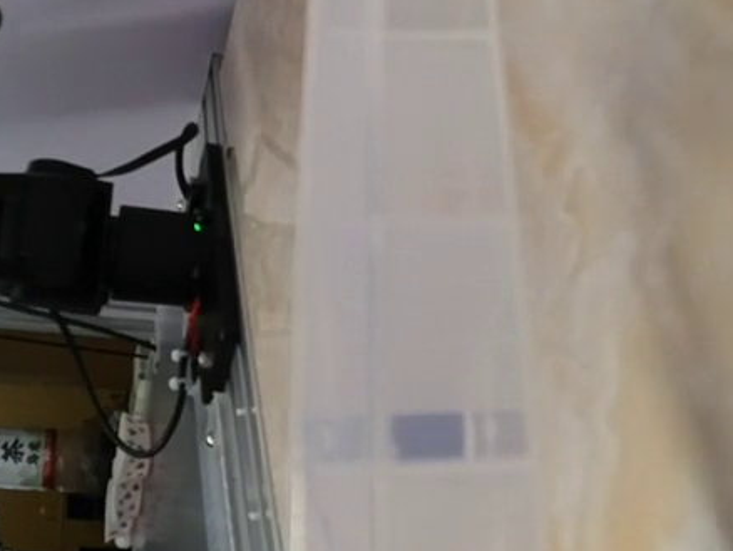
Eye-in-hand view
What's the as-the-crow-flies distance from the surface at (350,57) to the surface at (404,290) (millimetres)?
~29 millimetres
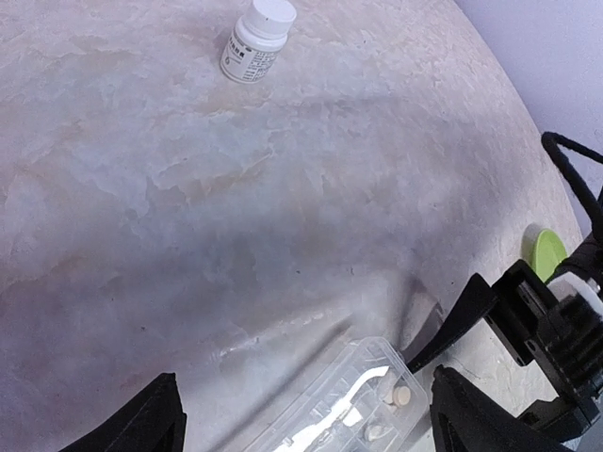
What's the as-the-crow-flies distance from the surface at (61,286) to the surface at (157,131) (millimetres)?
~100 millimetres
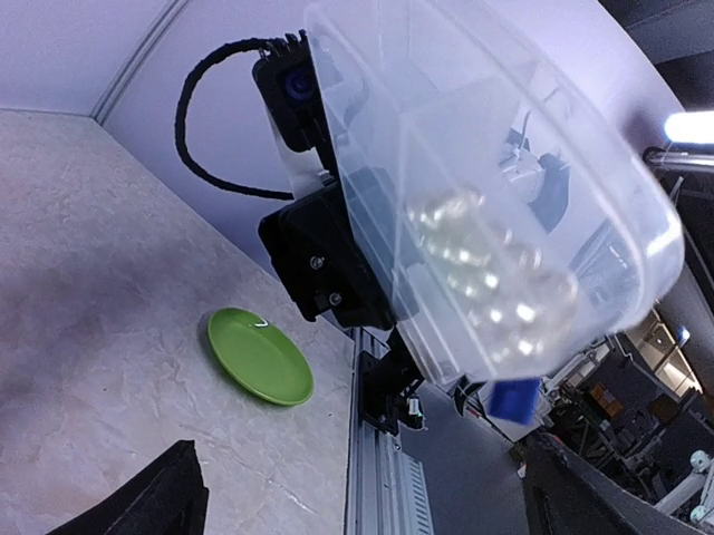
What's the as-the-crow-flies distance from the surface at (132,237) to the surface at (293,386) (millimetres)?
~286 millimetres
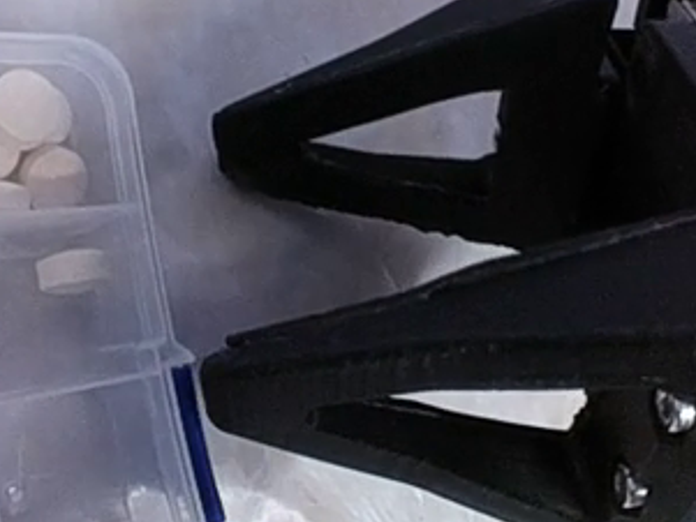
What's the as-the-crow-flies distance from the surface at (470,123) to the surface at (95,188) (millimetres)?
~109 millimetres
